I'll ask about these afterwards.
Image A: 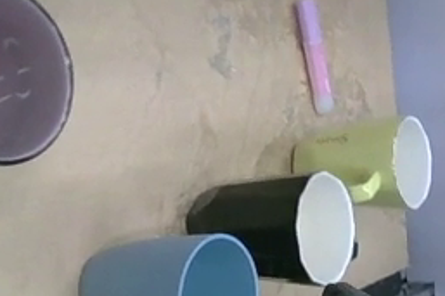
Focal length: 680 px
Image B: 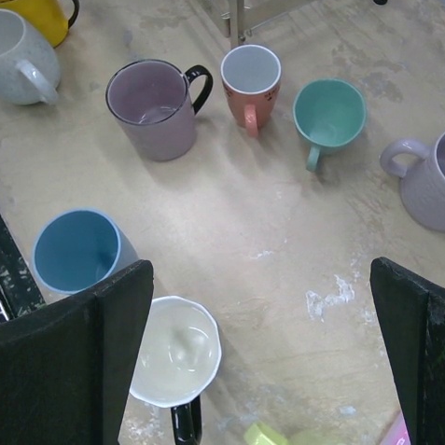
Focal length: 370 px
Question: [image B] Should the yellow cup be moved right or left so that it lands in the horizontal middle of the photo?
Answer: Right

